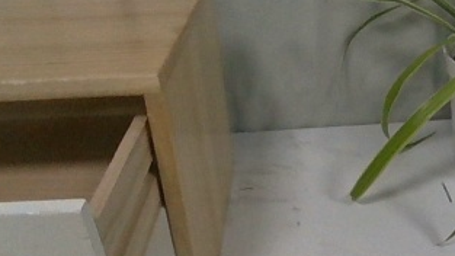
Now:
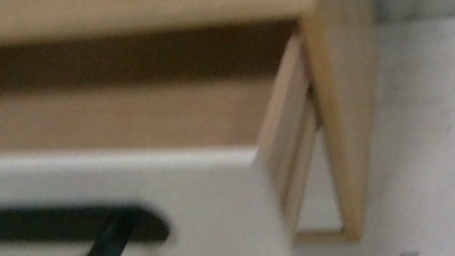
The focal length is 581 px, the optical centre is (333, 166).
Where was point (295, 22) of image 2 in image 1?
[141, 100]
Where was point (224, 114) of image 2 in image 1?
[66, 192]
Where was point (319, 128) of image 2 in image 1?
[162, 206]
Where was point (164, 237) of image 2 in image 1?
out of view
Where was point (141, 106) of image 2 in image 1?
out of view
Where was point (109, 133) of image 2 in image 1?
out of view
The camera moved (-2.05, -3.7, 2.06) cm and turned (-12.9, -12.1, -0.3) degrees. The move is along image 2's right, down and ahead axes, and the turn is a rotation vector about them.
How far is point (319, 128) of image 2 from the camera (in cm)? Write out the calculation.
In image 1: (162, 206)
Lens distortion: small
Without the rotation = (162, 206) rotated by (12.9, 12.1, 0.3) degrees = (289, 74)
Parallax in y = 74 - 128 = -54 px
Pixels from centre = 74 - 166 = -92 px
Depth = (focal length × move down - pixels from centre × move ahead) / parallax = (581 × (-3.7) - (-92) × 2.06) / (-54) = (-2149.7 - (-189.52)) / (-54) = -1960.18 / (-54) = 36.3 cm
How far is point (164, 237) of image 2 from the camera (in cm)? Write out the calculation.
In image 1: out of view, so can't triangulate
Estimated depth ≈ 27.3 cm
